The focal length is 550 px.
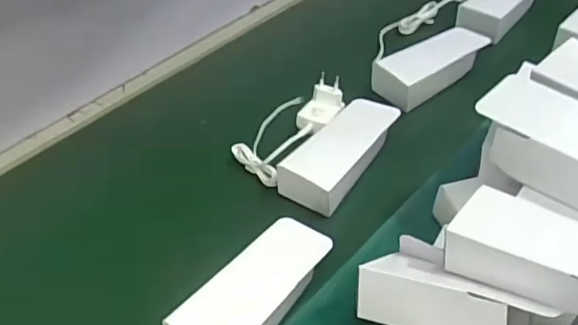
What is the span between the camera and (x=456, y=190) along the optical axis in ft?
1.622

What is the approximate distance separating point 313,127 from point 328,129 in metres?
0.034

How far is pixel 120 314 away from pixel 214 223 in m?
0.133

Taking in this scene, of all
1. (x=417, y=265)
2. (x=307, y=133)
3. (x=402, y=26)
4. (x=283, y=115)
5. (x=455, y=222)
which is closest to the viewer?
(x=455, y=222)

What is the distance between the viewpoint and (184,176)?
61.7 centimetres

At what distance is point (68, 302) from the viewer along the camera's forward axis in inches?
22.14

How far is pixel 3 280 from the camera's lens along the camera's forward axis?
55.1 cm

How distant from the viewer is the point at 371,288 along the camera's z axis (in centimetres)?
41.3

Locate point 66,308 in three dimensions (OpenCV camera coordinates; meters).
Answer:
(-0.224, 0.148, 0.560)

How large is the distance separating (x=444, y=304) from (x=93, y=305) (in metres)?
0.367

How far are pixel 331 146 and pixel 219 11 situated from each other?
39.8cm

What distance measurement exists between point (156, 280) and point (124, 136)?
163mm

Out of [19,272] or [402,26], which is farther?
[402,26]

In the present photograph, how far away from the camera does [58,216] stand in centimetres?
58.4

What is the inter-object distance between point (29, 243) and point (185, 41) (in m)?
0.377

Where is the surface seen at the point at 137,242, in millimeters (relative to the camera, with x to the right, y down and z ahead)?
(-163, 88, 598)

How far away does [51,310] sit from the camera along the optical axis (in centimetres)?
55.5

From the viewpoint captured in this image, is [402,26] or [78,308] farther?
[402,26]

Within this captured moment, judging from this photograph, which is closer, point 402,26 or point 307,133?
point 307,133

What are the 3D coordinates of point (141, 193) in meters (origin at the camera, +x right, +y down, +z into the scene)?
(-0.162, 0.035, 0.612)

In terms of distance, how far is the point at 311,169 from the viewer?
0.549 metres

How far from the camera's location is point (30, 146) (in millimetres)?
672

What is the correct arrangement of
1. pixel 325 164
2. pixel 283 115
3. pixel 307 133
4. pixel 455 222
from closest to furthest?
1. pixel 455 222
2. pixel 325 164
3. pixel 307 133
4. pixel 283 115
